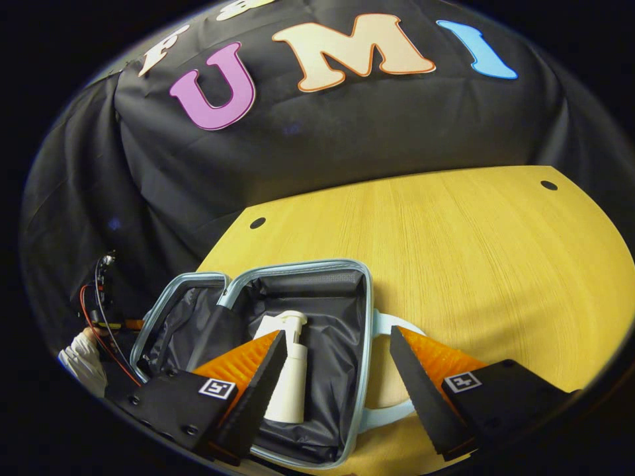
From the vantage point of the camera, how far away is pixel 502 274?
23.3 cm

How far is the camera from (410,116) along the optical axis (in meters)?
0.421

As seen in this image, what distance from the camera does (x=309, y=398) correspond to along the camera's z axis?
18.8cm

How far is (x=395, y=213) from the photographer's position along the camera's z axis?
44.6 cm

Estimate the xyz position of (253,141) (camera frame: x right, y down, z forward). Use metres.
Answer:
(-0.190, -0.316, 0.531)

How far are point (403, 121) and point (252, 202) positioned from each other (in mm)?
560

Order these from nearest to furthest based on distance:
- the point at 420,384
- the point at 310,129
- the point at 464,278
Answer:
the point at 420,384 < the point at 464,278 < the point at 310,129

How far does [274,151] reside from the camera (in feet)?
1.808

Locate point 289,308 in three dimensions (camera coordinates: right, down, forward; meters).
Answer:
(-0.045, 0.124, 0.312)

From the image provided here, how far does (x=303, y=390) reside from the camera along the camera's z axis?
0.191 metres

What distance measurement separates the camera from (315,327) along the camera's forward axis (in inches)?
10.71

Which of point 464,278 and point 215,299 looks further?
point 215,299

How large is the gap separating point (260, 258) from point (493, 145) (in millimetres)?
745

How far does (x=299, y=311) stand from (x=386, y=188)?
0.432 meters

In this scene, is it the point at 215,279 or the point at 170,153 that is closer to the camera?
the point at 215,279

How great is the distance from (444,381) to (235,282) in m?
0.327

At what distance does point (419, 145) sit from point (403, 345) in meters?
0.563

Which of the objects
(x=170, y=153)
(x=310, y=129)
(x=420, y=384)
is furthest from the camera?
(x=170, y=153)

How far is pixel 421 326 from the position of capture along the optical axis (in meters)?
0.234

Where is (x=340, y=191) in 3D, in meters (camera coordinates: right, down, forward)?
(0.068, -0.158, 0.611)

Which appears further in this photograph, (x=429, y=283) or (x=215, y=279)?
(x=215, y=279)

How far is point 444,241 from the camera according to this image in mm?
336

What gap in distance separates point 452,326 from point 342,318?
0.501ft
